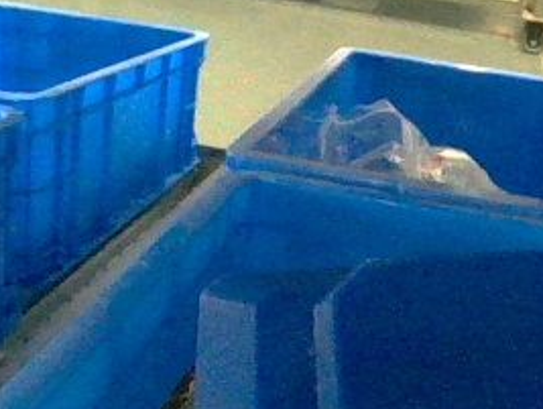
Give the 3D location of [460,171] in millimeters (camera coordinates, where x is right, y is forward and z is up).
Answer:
(187, 799, 33)

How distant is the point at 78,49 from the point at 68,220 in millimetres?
376

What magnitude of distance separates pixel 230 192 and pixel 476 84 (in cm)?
52.4

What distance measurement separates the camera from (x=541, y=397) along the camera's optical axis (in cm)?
6.8

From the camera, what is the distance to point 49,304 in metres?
0.67

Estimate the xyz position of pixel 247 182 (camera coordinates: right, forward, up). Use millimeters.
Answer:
(-14, 501, 14)

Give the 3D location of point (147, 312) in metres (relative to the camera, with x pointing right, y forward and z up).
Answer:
(-0.053, 0.359, -0.046)

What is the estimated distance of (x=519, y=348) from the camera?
0.07 metres

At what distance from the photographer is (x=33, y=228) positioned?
65.6cm

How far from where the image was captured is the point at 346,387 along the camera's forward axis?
0.07m

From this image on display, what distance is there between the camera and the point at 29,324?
25.01 inches

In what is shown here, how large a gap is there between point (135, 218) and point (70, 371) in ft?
1.83

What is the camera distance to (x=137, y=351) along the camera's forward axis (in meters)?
0.35

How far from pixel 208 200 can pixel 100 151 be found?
0.32 meters

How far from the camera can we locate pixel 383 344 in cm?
7.1

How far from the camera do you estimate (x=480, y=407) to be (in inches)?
2.64

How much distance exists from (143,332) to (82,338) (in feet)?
0.18

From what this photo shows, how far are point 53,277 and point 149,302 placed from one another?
358 mm
